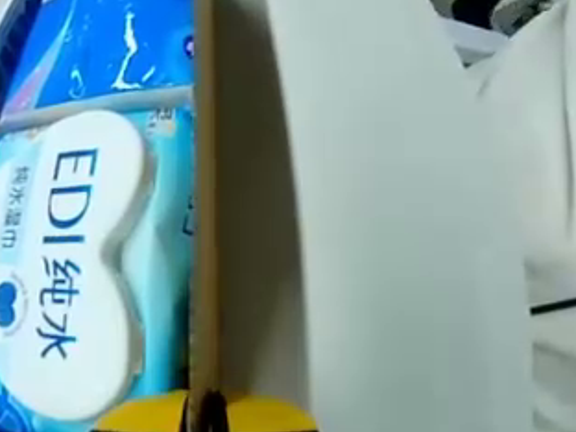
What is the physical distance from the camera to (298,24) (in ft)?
0.759

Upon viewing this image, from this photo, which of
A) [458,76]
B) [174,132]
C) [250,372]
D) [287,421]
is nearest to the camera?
[287,421]

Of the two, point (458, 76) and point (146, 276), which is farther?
point (458, 76)

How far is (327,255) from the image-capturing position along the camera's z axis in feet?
0.596

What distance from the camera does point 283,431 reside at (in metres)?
0.085

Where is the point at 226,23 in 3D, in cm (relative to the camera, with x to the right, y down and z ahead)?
(-3.5, -12.7, 23.1)

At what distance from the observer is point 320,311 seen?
173mm

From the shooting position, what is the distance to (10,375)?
3.85 inches

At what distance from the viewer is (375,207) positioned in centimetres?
19.1

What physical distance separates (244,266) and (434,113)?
0.458 feet

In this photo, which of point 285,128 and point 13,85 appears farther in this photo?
point 285,128

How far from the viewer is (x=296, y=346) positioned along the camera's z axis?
0.167 metres

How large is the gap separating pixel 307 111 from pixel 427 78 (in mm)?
83

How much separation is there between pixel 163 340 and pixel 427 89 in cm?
19.9

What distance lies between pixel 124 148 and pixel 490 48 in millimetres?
414

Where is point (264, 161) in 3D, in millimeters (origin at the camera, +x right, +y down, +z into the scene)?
(-11, -28, 197)

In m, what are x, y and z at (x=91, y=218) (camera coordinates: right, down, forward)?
(-0.064, 0.001, 0.116)

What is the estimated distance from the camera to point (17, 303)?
0.105m

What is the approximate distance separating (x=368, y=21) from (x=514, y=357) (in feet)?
0.716

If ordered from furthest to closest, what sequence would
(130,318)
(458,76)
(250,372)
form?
(458,76) > (250,372) > (130,318)

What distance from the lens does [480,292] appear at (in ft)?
0.586

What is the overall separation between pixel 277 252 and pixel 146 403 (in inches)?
4.08

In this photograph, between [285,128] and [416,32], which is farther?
[416,32]
